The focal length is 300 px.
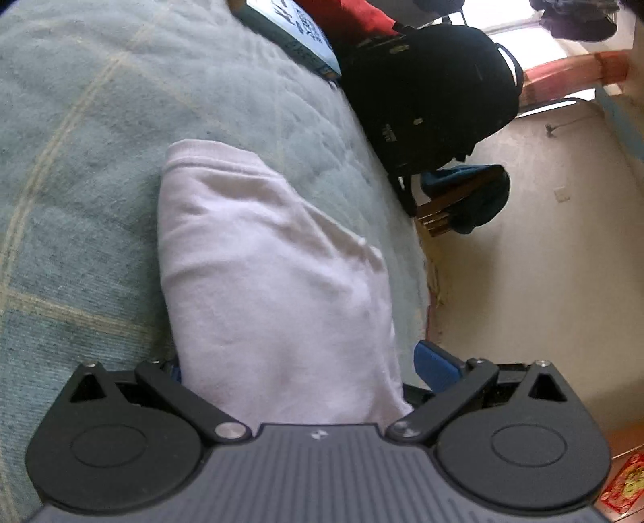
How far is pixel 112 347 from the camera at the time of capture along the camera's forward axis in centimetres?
10.1

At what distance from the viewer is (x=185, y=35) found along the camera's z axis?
181 mm

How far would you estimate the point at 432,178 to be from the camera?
48.57 inches

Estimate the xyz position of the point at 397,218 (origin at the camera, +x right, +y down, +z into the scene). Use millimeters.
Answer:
(158, -108, 589)

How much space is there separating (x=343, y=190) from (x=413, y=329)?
0.871 ft

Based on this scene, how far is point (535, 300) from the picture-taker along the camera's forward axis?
130.4 cm

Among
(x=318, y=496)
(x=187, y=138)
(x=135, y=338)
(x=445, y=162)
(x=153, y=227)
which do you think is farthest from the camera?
(x=445, y=162)

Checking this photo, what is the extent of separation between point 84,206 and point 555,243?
6.031 feet

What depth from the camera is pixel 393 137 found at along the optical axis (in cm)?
59.9

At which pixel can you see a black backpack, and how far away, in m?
(427, 93), 0.539 m

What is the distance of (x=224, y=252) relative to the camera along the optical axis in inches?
5.17

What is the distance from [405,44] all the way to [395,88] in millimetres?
114

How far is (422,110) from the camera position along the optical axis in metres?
0.562

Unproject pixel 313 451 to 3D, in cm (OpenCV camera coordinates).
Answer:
(-0.1, 3.8, 5.6)

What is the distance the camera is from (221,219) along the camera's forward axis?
0.447 feet

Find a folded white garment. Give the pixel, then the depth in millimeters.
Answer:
(266,274), 150 millimeters

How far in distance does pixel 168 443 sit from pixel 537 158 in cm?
203.0

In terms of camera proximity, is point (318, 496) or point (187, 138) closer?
point (318, 496)

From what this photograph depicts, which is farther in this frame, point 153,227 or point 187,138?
point 187,138
